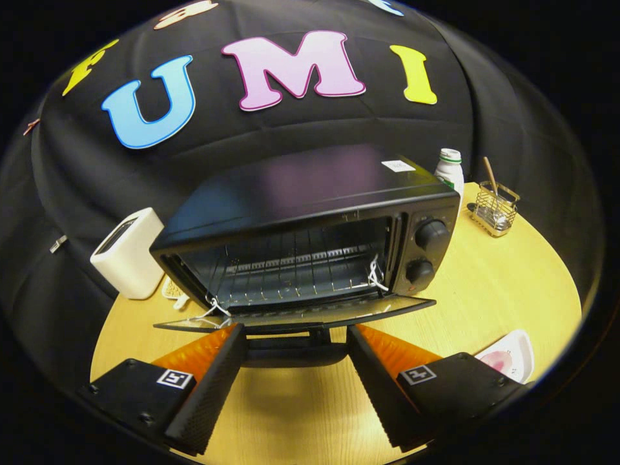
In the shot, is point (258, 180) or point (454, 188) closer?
point (258, 180)

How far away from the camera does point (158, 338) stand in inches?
10.00

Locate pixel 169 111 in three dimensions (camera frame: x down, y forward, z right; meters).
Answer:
(-0.373, 0.371, -0.357)

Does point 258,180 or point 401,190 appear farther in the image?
point 258,180

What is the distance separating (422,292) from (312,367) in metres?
0.203

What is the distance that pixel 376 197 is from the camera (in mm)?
167

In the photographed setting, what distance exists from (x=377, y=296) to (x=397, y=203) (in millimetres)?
151

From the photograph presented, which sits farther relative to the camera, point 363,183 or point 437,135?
point 437,135

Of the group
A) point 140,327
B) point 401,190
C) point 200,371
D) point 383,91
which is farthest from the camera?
point 383,91

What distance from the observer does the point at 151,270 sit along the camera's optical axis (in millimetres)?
348

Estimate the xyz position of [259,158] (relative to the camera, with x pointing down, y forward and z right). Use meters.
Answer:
(-0.231, 0.529, -0.134)

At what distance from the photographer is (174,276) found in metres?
0.187

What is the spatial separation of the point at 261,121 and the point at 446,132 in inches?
25.92

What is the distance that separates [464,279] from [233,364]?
356 mm

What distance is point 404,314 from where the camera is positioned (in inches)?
10.14

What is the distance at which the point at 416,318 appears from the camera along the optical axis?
9.80 inches

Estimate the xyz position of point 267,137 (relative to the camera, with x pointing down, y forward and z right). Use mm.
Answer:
(-288, 500, -109)

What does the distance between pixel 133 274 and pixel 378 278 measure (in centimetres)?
43.3

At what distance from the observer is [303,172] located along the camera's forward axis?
0.798ft

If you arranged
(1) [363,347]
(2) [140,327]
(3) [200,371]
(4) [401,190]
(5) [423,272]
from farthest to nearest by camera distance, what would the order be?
(2) [140,327] > (5) [423,272] > (4) [401,190] > (1) [363,347] > (3) [200,371]

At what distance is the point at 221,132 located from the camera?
1.503ft

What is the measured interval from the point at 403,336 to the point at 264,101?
628 millimetres

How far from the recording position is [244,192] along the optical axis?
225 millimetres
